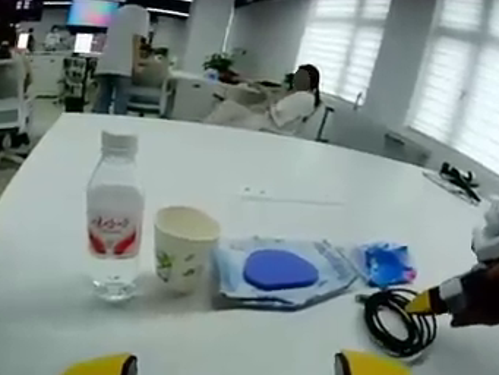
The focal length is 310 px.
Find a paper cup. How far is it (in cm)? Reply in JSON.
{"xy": [185, 230], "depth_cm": 31.9}
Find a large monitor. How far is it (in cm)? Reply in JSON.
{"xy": [87, 10], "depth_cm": 234.4}
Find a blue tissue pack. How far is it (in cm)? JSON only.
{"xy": [265, 273], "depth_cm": 39.5}
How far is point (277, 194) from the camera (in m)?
0.672
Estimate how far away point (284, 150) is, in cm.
104.3
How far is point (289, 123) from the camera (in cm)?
230.9
